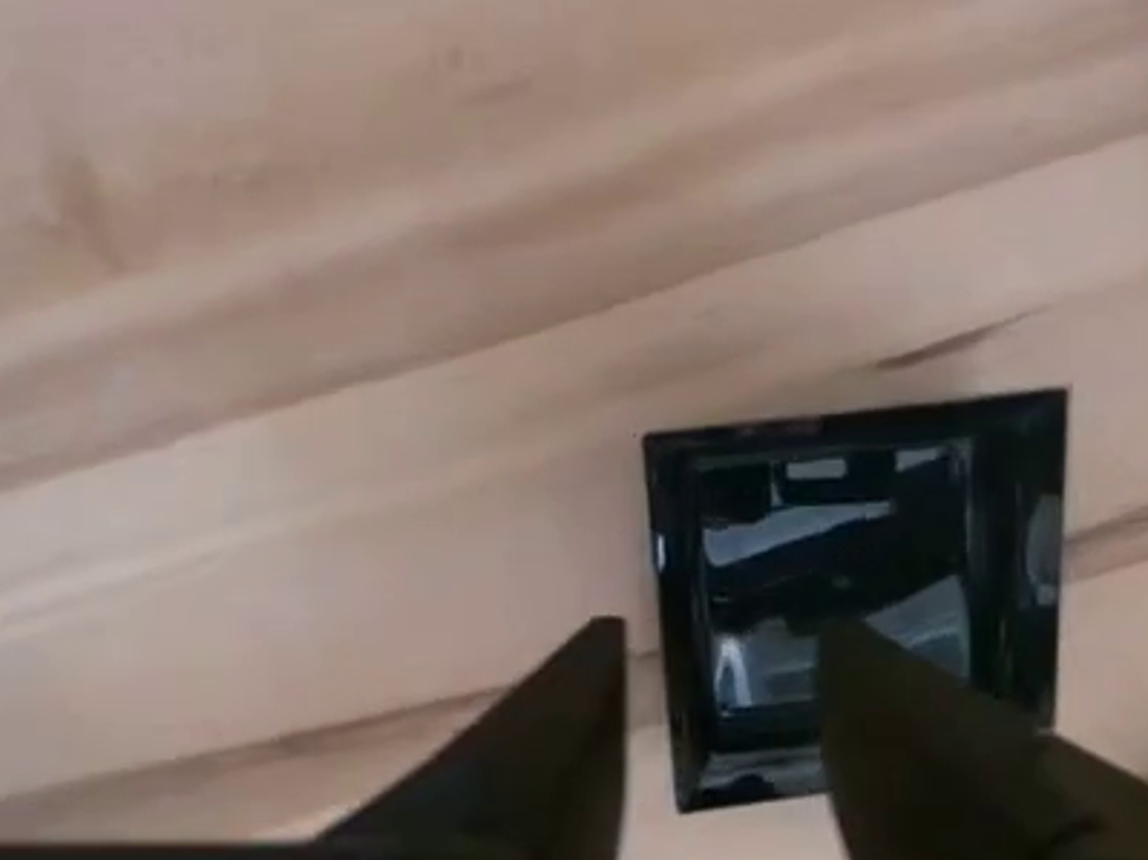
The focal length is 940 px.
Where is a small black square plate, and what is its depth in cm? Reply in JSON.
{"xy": [876, 519], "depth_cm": 13.8}
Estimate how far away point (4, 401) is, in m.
0.14
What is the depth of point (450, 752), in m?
0.07
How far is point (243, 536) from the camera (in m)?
0.14
